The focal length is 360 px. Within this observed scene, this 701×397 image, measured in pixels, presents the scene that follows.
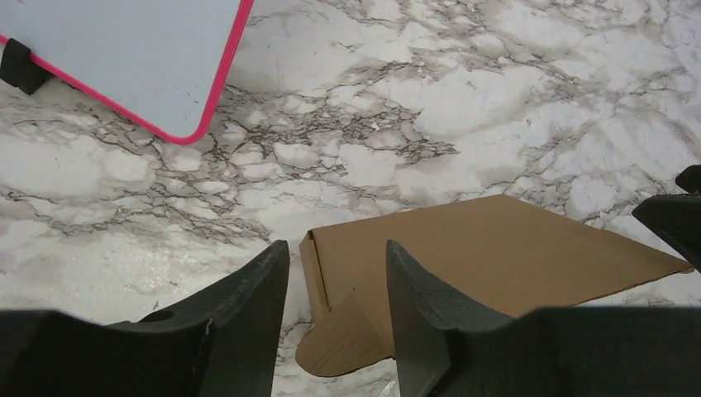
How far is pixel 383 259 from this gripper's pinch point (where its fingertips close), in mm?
71

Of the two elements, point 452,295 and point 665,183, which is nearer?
point 452,295

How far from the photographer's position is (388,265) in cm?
13.2

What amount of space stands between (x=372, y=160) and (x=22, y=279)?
28.1 centimetres

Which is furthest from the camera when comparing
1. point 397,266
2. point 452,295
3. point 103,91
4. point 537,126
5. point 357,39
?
point 537,126

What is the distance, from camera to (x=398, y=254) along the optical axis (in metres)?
0.123

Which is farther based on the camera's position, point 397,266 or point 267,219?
point 267,219

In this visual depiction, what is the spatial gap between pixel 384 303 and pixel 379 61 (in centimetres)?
27.2

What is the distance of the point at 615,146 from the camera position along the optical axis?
43.0cm

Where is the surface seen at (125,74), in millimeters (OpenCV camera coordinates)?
(-158, -89, 246)

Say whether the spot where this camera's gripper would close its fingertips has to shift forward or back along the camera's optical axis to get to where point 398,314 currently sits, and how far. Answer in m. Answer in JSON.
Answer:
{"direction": "back", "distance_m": 0.043}

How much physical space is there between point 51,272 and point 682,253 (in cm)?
38.3

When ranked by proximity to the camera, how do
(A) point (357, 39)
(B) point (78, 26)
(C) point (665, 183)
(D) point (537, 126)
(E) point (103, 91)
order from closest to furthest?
(B) point (78, 26), (E) point (103, 91), (A) point (357, 39), (D) point (537, 126), (C) point (665, 183)

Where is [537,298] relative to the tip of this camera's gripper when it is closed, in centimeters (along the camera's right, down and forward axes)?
(9.8, 2.8, 2.6)

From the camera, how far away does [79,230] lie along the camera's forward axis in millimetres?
263

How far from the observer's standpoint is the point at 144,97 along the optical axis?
0.824 ft

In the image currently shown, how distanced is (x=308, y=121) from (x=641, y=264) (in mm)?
264

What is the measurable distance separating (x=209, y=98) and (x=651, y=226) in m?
0.269

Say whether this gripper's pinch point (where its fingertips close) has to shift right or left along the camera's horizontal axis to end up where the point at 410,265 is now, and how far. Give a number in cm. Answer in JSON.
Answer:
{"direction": "right", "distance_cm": 2.5}

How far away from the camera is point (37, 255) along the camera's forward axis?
25.3 centimetres

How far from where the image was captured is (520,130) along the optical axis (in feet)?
1.295

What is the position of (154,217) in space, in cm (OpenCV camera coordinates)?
(-15.6, 1.2, 27.8)

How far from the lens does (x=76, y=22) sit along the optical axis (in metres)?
0.234

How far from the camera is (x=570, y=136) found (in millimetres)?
413

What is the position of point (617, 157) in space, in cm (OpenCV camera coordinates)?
(31.7, -5.4, 42.6)

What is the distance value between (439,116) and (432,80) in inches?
1.59

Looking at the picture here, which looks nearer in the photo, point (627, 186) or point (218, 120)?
point (218, 120)
